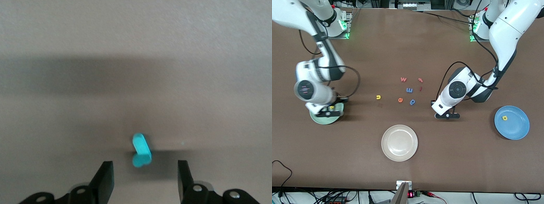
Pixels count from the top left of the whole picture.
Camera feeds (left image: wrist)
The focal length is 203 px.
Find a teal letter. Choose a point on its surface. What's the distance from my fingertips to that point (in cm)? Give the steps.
Where the fingertips would meet: at (145, 171), depth ~ 16.4 cm
Teal letter: at (141, 150), depth ~ 16.5 cm
Ahead = object depth - fingertip depth = 16.5 - 16.4 = 0.1 cm
Right of the fingertips ~ -0.4 cm
Down from the fingertips ~ -1.7 cm
Straight-line distance = sqrt(ahead**2 + right**2 + down**2) = sqrt(0.1**2 + (-0.4)**2 + (-1.7)**2) = 1.7 cm
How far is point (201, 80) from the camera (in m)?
0.160
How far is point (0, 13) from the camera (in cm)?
14.4
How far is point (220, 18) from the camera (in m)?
0.150
